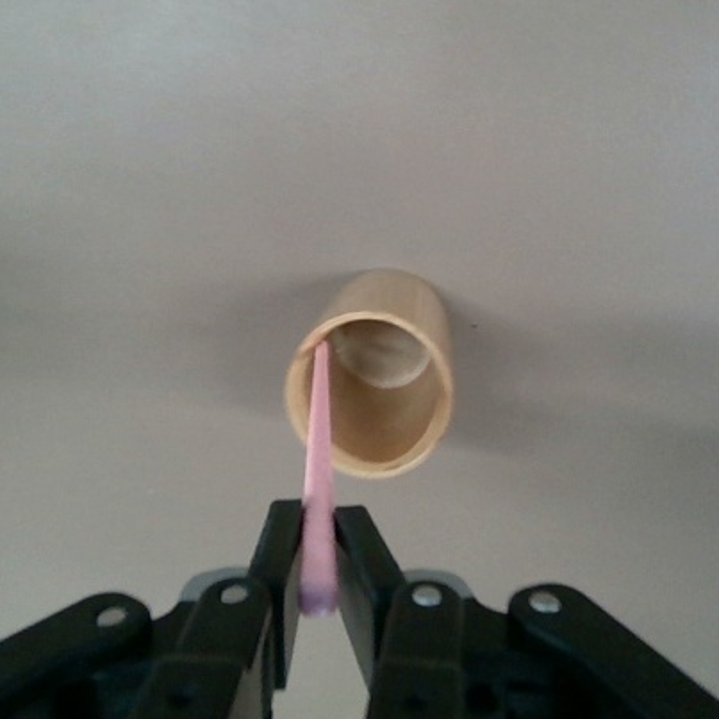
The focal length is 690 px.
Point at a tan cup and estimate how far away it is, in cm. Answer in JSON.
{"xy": [373, 396], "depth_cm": 42.4}
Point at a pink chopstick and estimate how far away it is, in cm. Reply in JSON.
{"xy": [318, 575], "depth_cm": 13.7}
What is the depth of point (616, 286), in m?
0.433
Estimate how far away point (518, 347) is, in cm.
44.7
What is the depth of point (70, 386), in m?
0.480
